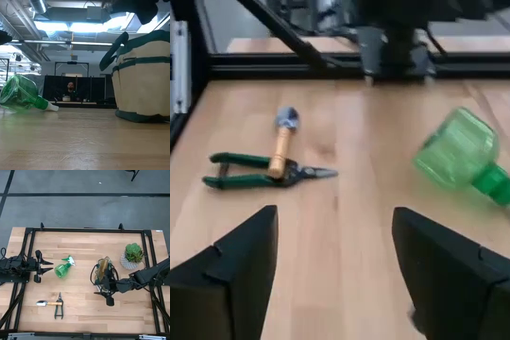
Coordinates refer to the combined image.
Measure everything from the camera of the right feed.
Give the lateral move that would center the gripper on the shears at <260, 173>. In mm, please. Answer in JSON. Count right as positive.

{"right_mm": -76}

How far ahead of your fingertips is the shears at <260, 173>, counting only the way the gripper faces? In mm, please. Answer in JSON.

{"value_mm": 276}

